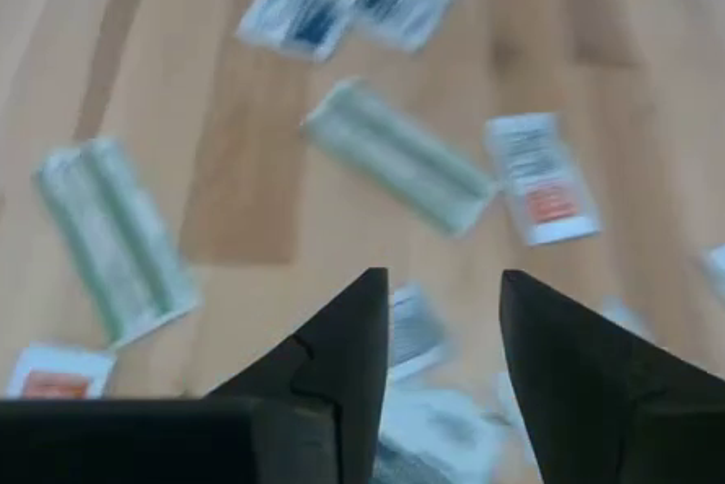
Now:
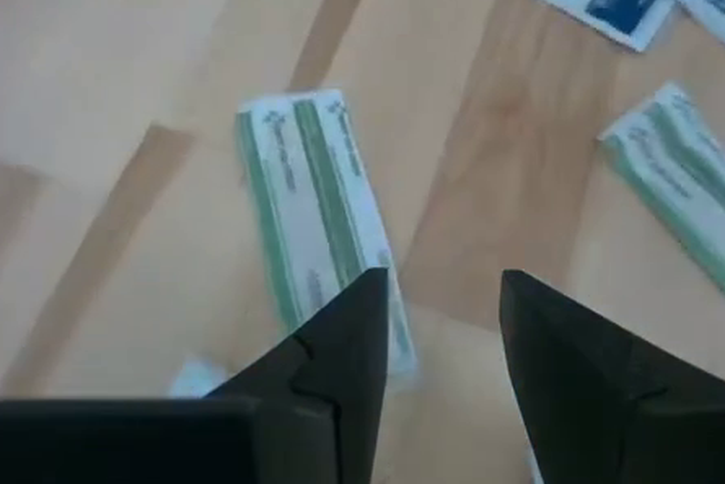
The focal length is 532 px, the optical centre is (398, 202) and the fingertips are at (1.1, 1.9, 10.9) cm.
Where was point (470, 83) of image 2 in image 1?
[208, 109]
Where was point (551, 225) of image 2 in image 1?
[279, 191]
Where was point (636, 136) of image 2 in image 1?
[329, 117]
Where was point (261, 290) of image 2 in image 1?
[76, 286]
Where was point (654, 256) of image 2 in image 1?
[352, 193]
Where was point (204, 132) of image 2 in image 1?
[9, 192]
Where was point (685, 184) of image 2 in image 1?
[367, 141]
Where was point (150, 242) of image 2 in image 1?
out of view
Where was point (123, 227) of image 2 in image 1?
out of view
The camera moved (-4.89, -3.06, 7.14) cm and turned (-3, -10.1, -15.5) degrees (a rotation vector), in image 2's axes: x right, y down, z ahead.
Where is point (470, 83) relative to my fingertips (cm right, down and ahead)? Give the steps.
In image 1: (208, 109)
Lens distortion: small
Without the rotation = (208, 109) rotated by (3, 10.1, 15.5) degrees = (340, 51)
Shift in x = 340 − 470 = -130 px
Pixels from centre = 340 − 398 = -58 px
Depth = (focal length × move right − pixels from centre × move ahead) / shift = (532 × (-4.89) − (-58) × 7.14) / (-130) = (-2601.48 − (-414.12)) / (-130) = -2187.36 / (-130) = 16.8 cm
Right of the camera = (x − centre x) × depth / focal length = (470 − 398) × 16.8 / 532 = 2.3 cm
Down from the camera = (y − centre y) × depth / focal length = (83 − 202) × 16.8 / 532 = -3.8 cm
Offset = (right, down, depth) − fingertips = (2.3, -3.8, 16.8) − (1.1, 1.9, 10.9) = (1.2, -5.7, 5.9) cm
Between the fingers? no
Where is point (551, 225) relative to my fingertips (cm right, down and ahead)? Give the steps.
In image 1: (279, 191)
Lens distortion: small
Without the rotation = (279, 191) rotated by (3, 10.1, 15.5) degrees = (384, 146)
Shift in x = 384 − 551 = -167 px
Pixels from centre = 384 − 398 = -14 px
Depth = (focal length × move right − pixels from centre × move ahead) / shift = (532 × (-4.89) − (-14) × 7.14) / (-167) = (-2601.48 − (-99.96)) / (-167) = -2501.52 / (-167) = 15.0 cm
Right of the camera = (x − centre x) × depth / focal length = (551 − 398) × 15.0 / 532 = 4.3 cm
Down from the camera = (y − centre y) × depth / focal length = (225 − 202) × 15.0 / 532 = 0.6 cm
Offset = (right, down, depth) − fingertips = (4.3, 0.6, 15.0) − (1.1, 1.9, 10.9) = (3.2, -1.3, 4.1) cm
Between the fingers? no
